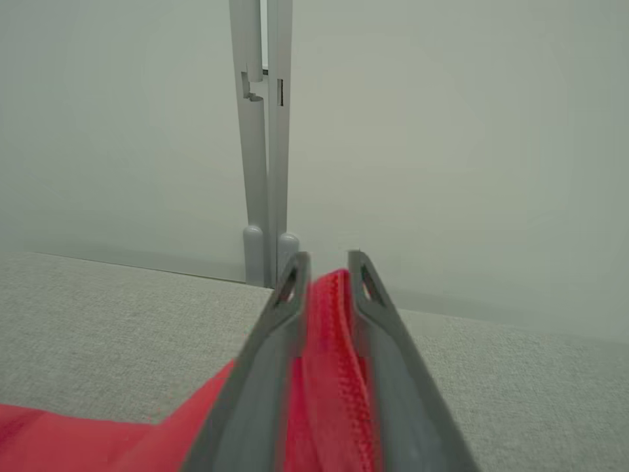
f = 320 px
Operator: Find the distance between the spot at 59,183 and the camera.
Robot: about 61.6 centimeters
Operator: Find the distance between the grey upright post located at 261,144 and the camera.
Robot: about 50.9 centimeters
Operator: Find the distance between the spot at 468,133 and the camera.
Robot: about 44.4 centimeters
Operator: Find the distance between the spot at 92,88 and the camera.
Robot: about 49.4 centimeters
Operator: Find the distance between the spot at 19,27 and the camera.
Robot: about 45.2 centimeters
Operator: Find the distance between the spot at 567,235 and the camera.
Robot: about 51.4 centimeters
